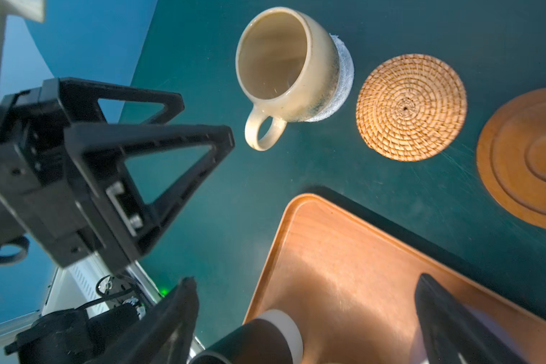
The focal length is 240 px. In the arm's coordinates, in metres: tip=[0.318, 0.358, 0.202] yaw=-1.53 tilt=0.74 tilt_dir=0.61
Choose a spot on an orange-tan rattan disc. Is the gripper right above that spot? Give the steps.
Orange-tan rattan disc: pixel (411, 107)
Where the gripper would land: (375, 225)
Offset right in the image ≈ 0.043 m
Offset up in the image ≈ 0.114 m
Image right, in the arm's axes = (cos(yaw), sin(yaw)) = (cos(-1.53), sin(-1.53)) = (0.041, -0.999)
Image up, in the arm's axes = (-sin(yaw), cos(yaw)) = (0.999, 0.041)
Move = offset right × image right + offset up × image up = 0.043 × (0.041, -0.999) + 0.114 × (0.999, 0.041) = (0.116, -0.038) m
Goal = tip + move = (0.318, 0.358) + (0.116, -0.038) = (0.434, 0.320) m
Distance to move = √(0.116² + (-0.038)²) = 0.122 m
Lined up (within 0.02 m)? 0.122 ≥ 0.02, so no
